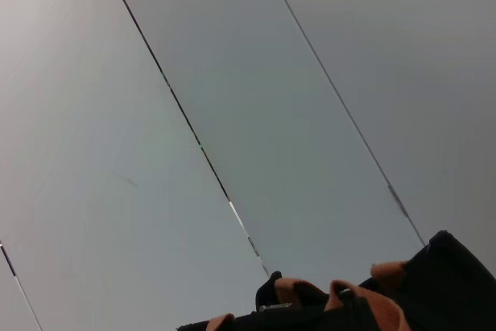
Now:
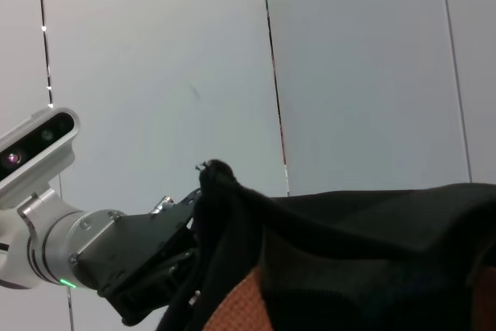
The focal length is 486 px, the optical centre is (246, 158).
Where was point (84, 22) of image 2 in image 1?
[4, 160]
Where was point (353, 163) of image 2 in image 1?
[289, 191]
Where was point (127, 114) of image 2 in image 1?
[73, 226]
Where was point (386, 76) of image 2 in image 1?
[286, 111]
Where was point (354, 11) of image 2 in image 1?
[239, 66]
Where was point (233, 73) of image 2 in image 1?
[158, 151]
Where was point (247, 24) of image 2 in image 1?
[154, 104]
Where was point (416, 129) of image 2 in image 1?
[326, 146]
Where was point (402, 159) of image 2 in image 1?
[325, 174]
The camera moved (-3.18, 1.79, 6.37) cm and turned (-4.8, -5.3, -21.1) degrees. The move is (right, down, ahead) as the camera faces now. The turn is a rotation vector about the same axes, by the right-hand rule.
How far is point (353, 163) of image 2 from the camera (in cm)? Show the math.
Same point in image 1: (289, 191)
Lens distortion: small
With the camera's turn undone = (289, 191) rotated by (4.8, 5.3, 21.1) degrees = (326, 173)
Shift in x = 326 - 353 = -27 px
Pixels from centre = 326 - 246 = 80 px
Depth = (focal length · move right - pixels from centre · move ahead) / shift = (486 · (-3.18) - 80 · 6.37) / (-27) = (-1545.48 - 509.6) / (-27) = -2055.08 / (-27) = 76.1 cm
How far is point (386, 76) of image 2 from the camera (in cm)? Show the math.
Same point in image 1: (286, 111)
Lens distortion: small
With the camera's turn undone = (286, 111) rotated by (4.8, 5.3, 21.1) degrees = (354, 96)
Shift in x = 354 - 386 = -32 px
Pixels from centre = 354 - 246 = 108 px
Depth = (focal length · move right - pixels from centre · move ahead) / shift = (486 · (-3.18) - 108 · 6.37) / (-32) = (-1545.48 - 687.96) / (-32) = -2233.44 / (-32) = 69.8 cm
